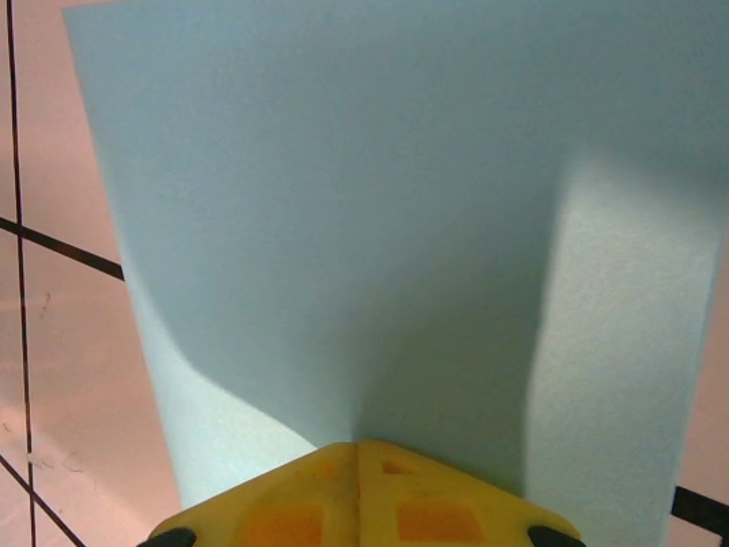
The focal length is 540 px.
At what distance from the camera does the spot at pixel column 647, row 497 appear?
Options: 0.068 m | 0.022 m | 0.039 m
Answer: 0.068 m
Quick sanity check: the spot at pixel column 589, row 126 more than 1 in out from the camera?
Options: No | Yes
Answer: Yes
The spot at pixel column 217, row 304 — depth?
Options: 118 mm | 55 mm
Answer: 118 mm
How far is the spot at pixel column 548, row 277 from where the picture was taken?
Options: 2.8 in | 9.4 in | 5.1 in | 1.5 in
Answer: 2.8 in
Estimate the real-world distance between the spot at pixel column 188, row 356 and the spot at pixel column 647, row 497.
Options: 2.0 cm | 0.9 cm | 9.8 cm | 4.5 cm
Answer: 9.8 cm
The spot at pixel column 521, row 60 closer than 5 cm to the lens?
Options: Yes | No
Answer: No
